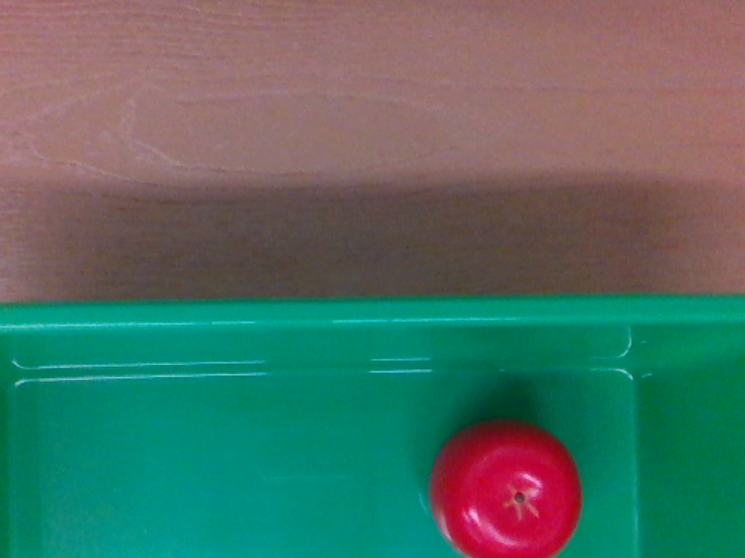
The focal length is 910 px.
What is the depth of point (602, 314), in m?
0.380
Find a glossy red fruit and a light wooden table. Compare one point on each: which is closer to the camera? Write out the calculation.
Glossy red fruit: pixel (504, 495), depth ≈ 43.7 cm
Light wooden table: pixel (320, 126), depth ≈ 50.4 cm
Compare the depths: 43.7 < 50.4
Closer to the camera: glossy red fruit
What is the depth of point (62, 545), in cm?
49.8
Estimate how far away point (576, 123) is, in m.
0.508
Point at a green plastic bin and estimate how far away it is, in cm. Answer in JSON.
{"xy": [290, 313], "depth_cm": 37.6}
